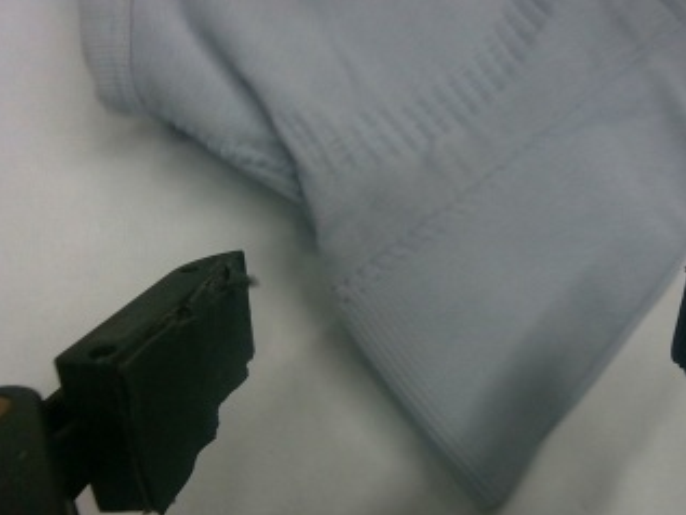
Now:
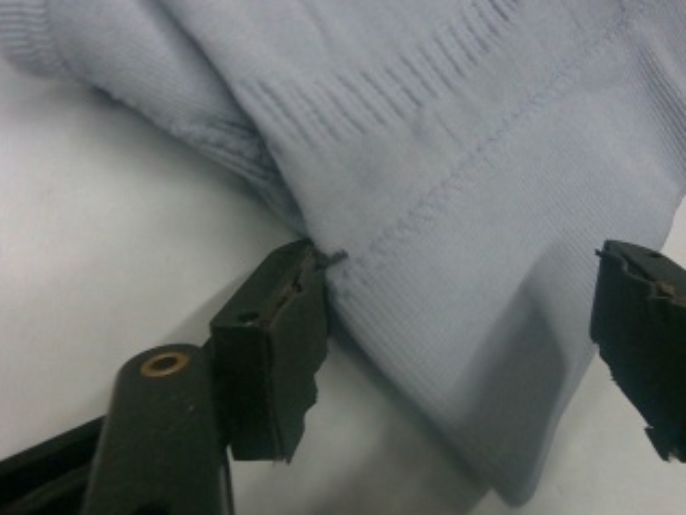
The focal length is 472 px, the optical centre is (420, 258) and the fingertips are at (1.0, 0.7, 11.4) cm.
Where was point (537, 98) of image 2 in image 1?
[551, 130]
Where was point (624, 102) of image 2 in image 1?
[641, 134]
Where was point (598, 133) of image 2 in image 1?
[612, 163]
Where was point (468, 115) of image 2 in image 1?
[479, 146]
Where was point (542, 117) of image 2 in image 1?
[554, 148]
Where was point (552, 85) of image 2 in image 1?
[567, 118]
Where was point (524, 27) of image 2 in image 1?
[540, 67]
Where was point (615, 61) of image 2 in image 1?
[633, 95]
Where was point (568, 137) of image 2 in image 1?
[579, 166]
